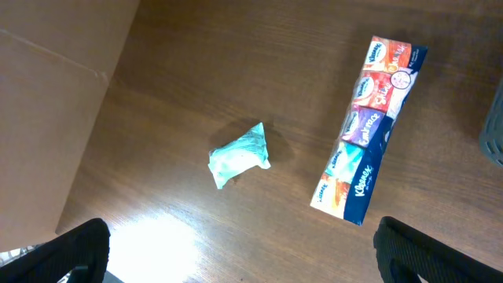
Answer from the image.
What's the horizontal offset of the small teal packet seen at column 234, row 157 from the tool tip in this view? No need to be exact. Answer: 3 cm to the left, approximately.
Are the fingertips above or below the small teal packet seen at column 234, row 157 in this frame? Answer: In the frame, the fingertips are below the small teal packet seen at column 234, row 157.
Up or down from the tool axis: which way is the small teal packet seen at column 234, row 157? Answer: The gripper should go down.
